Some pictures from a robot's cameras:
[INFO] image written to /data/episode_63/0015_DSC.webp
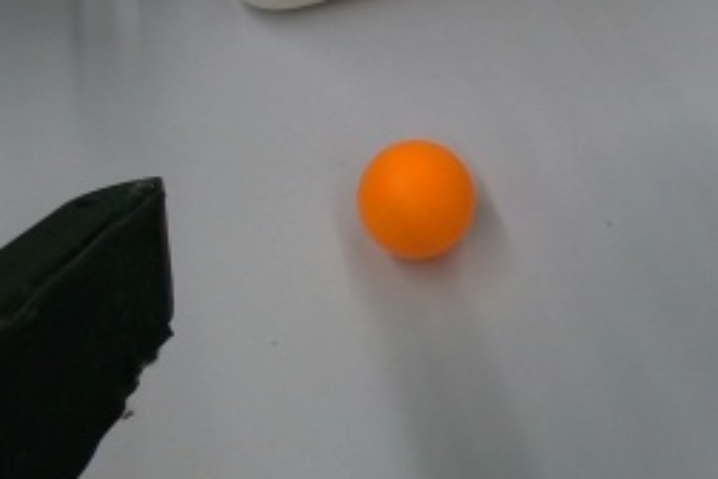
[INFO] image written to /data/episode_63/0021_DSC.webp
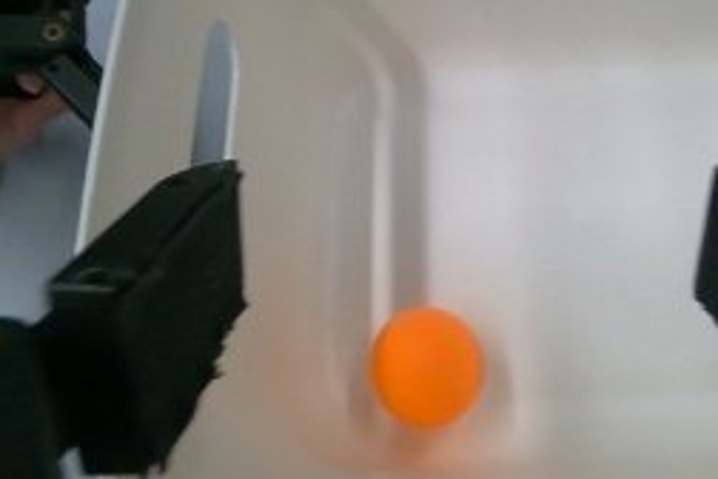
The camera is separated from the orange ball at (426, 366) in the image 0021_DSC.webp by 214mm.
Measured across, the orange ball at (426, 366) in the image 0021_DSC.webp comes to 40mm.
